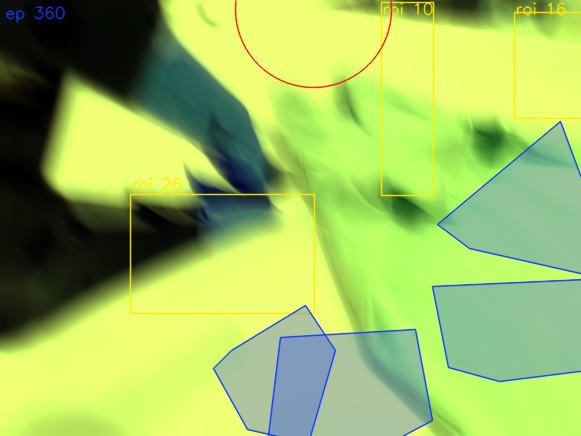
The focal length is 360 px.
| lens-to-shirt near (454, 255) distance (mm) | 134 |
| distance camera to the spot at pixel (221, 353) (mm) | 111 |
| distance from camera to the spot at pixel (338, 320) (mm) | 118 |
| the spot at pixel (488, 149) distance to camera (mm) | 179 |
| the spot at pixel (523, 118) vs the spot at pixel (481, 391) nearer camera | spot at pixel (481, 391) |
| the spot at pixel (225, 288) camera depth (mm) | 133 |
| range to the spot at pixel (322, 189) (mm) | 164 |
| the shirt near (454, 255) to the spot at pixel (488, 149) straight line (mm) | 77 |
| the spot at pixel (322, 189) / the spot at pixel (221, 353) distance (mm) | 85 |
